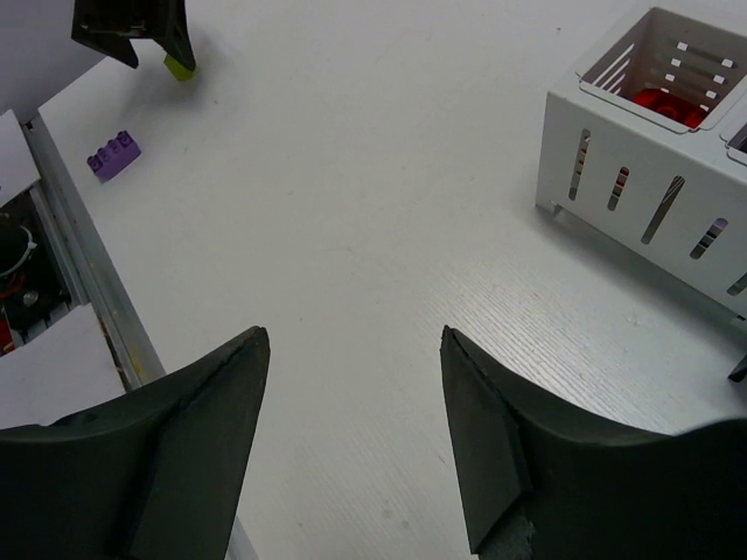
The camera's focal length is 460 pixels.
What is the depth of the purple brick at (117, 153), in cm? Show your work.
True span: about 6.1 cm
Endpoints: (95, 172), (133, 140)
Apparent span = sqrt((133 - 95)^2 + (172 - 140)^2) = 50 px
Distance from the camera = focal length * true span / apparent span = 460 * 6.1 / 50 = 56.1 cm
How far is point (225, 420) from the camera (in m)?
0.11
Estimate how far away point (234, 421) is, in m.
0.11
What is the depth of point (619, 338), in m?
0.34
